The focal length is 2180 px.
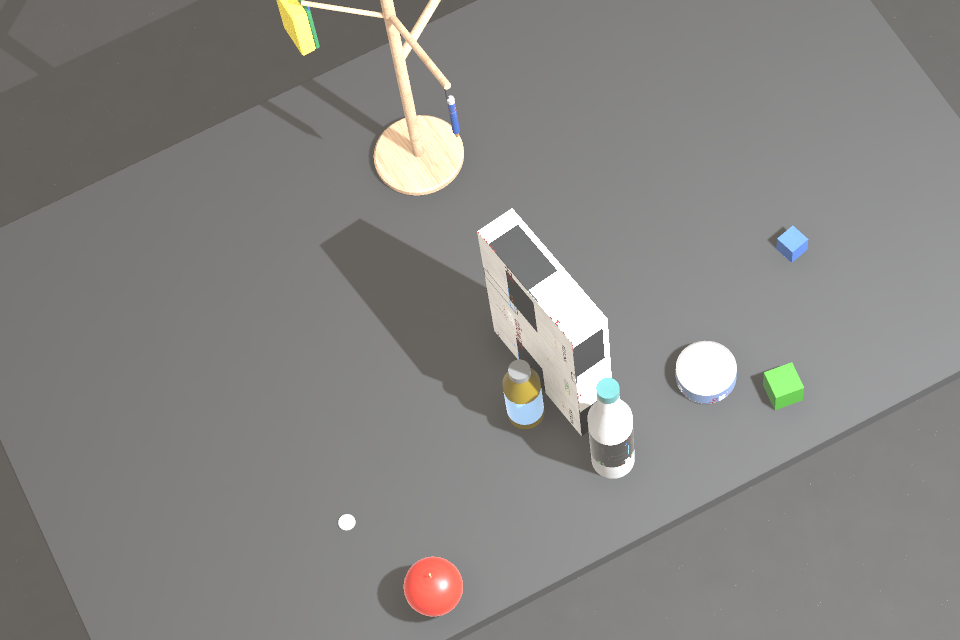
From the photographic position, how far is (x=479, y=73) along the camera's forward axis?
3.332 meters

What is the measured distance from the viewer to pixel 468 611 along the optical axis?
2941mm

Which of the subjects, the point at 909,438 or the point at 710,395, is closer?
the point at 710,395

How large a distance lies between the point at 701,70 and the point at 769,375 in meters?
0.540

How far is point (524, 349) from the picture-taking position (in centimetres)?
303.3

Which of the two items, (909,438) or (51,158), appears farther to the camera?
(51,158)

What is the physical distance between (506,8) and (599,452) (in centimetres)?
80.4

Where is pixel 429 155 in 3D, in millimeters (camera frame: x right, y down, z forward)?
(-75, -246, 3256)

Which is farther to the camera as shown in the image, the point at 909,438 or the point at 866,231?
the point at 909,438

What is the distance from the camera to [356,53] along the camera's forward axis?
4225 millimetres

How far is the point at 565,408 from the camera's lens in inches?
119.21

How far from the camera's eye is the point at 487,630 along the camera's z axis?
3672 mm

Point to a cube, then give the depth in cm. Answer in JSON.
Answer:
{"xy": [783, 386], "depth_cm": 300.6}

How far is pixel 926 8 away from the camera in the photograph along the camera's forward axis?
4.162m

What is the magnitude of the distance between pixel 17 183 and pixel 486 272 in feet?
4.934

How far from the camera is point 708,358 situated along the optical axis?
3.043 metres

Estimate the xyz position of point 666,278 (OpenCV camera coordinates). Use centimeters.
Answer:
(26.9, -6.0, 314.5)

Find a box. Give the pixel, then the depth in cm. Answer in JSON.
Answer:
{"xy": [545, 316], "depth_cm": 281.9}

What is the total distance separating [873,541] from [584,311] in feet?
3.615
